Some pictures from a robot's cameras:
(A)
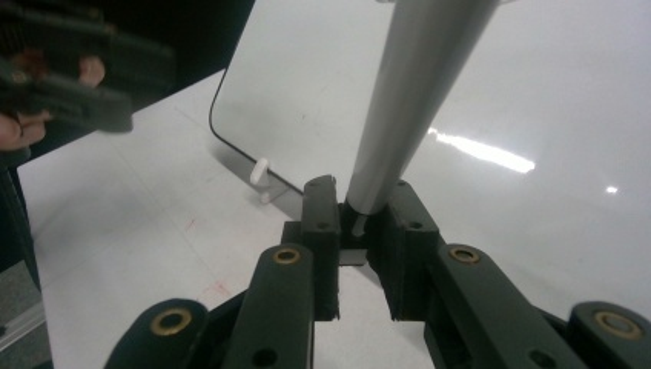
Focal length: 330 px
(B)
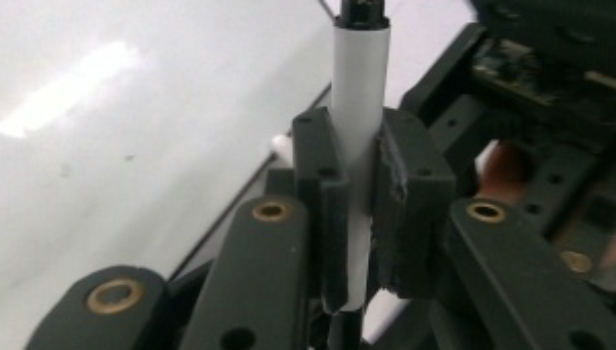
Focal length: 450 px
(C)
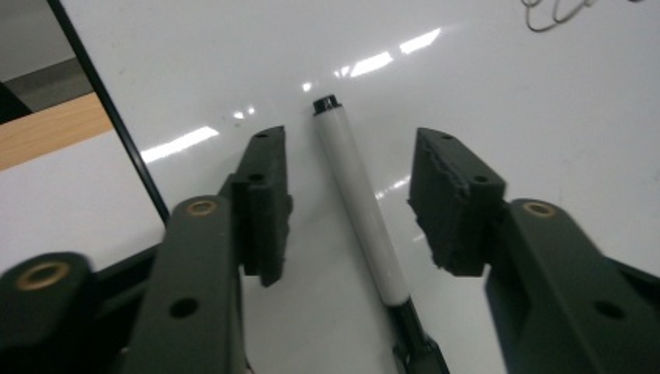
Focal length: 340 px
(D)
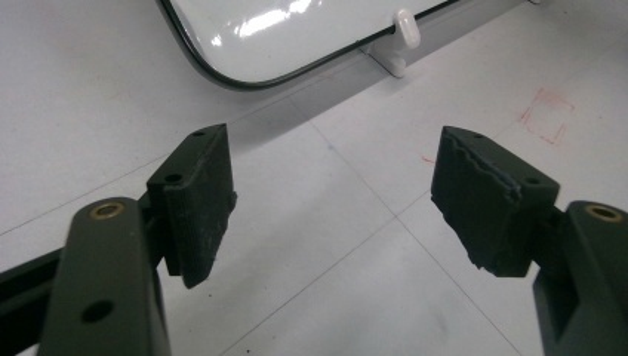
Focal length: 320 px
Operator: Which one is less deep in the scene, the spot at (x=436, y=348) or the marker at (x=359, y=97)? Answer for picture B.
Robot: the marker at (x=359, y=97)
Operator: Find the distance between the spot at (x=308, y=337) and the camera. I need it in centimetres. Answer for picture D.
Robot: 12.7 cm
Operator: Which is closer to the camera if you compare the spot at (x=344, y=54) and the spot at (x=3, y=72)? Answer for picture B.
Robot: the spot at (x=344, y=54)
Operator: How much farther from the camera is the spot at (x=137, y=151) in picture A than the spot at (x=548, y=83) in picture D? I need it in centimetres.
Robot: 17.6 cm
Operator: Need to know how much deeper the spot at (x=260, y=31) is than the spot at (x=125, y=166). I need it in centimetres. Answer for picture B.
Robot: 6.7 cm
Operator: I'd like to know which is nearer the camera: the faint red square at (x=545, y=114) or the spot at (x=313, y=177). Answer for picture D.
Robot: the spot at (x=313, y=177)
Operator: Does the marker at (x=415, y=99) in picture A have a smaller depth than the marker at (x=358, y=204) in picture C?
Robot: yes
